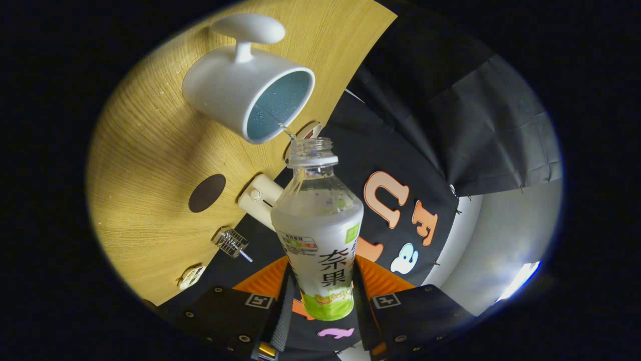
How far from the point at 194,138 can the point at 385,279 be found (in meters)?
0.289

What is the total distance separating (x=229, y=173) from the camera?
331mm

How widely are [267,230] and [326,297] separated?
58.8cm

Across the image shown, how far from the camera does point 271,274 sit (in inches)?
4.00

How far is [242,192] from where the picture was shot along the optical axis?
17.98 inches

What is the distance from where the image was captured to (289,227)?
0.274ft

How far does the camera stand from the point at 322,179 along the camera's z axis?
0.095m

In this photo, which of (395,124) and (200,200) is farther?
(395,124)

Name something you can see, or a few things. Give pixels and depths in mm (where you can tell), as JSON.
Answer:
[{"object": "wooden table", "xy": [150, 151]}, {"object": "juice bottle", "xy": [321, 220], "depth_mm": 81}]

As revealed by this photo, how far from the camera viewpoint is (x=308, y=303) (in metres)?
0.120

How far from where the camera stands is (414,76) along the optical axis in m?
0.567

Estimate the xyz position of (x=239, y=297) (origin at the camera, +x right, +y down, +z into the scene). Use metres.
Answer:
(-0.049, 0.072, 0.063)

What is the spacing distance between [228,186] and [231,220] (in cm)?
21.2

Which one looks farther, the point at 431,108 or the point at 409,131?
the point at 409,131

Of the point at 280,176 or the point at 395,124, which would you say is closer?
the point at 280,176

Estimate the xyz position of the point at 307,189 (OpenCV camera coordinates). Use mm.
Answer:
(-10, 2, 93)

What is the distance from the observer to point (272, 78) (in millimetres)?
89

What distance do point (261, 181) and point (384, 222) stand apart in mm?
669
